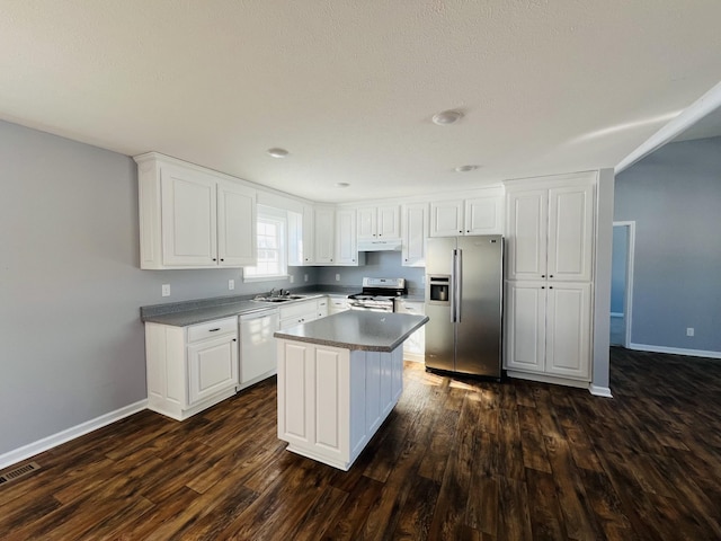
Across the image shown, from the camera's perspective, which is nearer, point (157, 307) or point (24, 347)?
point (24, 347)

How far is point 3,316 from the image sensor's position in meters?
2.09

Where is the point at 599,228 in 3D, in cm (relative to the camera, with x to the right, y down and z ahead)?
(251, -44, 315)

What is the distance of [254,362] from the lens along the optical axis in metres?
3.36

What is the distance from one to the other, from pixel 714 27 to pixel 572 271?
2491mm

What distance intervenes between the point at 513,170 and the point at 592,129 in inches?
39.3

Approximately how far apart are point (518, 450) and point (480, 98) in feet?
8.07

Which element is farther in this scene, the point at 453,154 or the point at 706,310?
the point at 706,310

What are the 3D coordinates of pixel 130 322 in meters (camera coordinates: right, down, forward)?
(-2.13, 0.48, 2.78)

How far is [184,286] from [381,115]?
2.63 metres

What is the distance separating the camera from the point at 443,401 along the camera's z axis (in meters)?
3.06

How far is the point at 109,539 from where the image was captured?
5.05 ft

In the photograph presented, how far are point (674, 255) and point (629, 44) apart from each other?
4.75m

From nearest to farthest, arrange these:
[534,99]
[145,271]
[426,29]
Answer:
[426,29] < [534,99] < [145,271]

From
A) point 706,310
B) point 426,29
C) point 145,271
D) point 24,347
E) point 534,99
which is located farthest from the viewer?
point 706,310

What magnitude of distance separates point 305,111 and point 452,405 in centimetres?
288

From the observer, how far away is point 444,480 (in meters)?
1.96

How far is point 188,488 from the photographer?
1.88 metres

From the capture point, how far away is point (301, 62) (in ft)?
4.76

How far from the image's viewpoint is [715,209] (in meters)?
4.27

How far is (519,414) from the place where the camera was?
9.17ft

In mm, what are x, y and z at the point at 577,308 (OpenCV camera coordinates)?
(2395, 417, 3326)

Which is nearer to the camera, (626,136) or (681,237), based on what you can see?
(626,136)
